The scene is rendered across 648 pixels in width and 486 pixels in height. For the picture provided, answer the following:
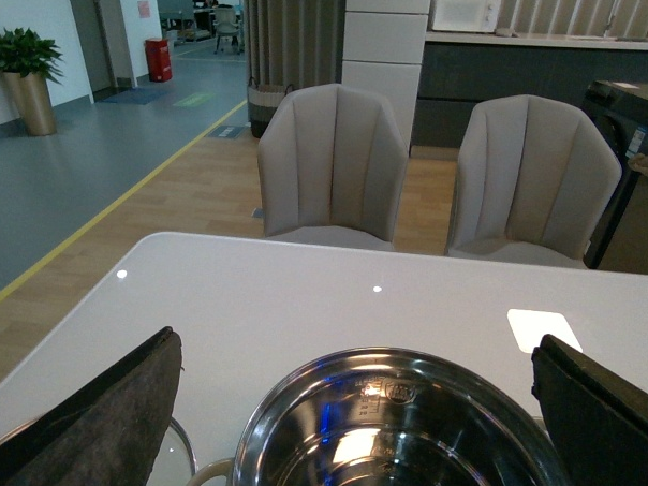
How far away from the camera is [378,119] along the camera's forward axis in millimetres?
1284

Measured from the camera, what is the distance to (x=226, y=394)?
0.517 meters

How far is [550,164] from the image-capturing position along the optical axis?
128.8 cm

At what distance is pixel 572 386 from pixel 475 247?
1.382 meters

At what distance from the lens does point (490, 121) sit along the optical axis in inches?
49.57

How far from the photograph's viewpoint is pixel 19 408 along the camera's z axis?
48.6cm

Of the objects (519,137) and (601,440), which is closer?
(601,440)

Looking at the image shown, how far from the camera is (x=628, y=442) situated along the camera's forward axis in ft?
0.242

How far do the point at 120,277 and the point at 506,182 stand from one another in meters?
1.120

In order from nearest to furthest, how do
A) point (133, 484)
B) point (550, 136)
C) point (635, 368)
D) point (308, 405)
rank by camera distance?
point (133, 484)
point (308, 405)
point (635, 368)
point (550, 136)

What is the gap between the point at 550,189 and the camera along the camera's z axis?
1.320m

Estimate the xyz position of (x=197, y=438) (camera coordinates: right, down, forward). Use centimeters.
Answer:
(-13.8, 21.4, 45.9)

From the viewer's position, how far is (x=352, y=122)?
1326 mm

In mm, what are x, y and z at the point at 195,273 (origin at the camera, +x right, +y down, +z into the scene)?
(-226, 53, 750)

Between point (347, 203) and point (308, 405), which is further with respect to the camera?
point (347, 203)

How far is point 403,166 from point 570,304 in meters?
0.694

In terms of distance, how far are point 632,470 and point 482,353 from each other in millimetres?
567

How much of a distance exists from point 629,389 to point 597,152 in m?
1.365

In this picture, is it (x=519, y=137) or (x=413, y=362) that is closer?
(x=413, y=362)

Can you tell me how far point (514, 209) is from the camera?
1.385m

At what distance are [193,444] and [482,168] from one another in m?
1.118

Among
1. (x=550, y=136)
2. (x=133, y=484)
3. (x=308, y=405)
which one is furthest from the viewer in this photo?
(x=550, y=136)

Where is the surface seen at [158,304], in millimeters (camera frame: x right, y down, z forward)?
(-262, 97, 668)
